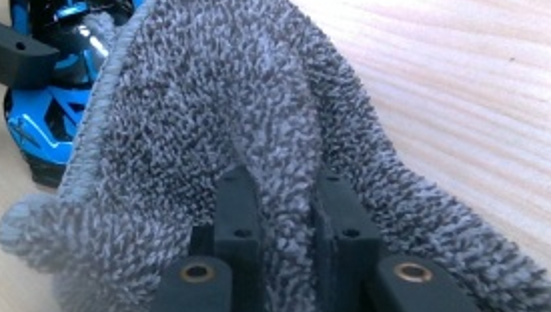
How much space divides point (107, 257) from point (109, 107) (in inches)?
1.29

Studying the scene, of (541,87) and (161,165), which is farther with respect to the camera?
(541,87)

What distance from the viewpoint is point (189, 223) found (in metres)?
0.093

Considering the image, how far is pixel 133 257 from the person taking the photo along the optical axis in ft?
0.279

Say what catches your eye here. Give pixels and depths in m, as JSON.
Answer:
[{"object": "folded grey terry cloth", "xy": [257, 107], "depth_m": 0.093}]

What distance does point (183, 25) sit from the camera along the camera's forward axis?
0.316ft

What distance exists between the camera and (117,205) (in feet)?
0.297

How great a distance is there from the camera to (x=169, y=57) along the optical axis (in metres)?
0.096

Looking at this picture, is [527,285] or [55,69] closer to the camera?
[527,285]

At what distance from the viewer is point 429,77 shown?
17.8 cm

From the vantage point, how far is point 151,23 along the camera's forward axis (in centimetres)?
9.7

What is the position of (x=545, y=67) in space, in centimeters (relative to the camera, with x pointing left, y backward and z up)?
(-10.3, -17.6, 3.4)

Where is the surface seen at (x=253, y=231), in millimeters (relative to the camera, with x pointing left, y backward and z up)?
(4, -74, -13)

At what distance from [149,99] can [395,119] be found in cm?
10.3

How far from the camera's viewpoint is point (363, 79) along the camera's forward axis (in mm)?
179

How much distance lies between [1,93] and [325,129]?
0.524 ft

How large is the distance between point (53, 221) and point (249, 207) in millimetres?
40

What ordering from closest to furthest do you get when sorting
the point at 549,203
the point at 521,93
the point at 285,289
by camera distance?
the point at 285,289 → the point at 549,203 → the point at 521,93
